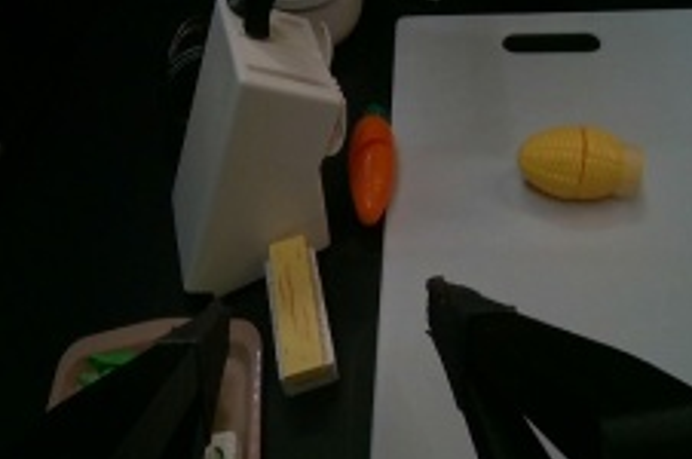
The picture puts the white knife block at pixel (264, 114) at a depth of twenty-seven centimetres.
By my estimate, the orange vegetable at pixel (372, 151) is thirty-six centimetres from the camera.
A gripper closing on the orange vegetable at pixel (372, 151) needs an opening of about three centimetres.
The orange vegetable at pixel (372, 151) lies at a distance from the white knife block at pixel (264, 114) of about eleven centimetres.
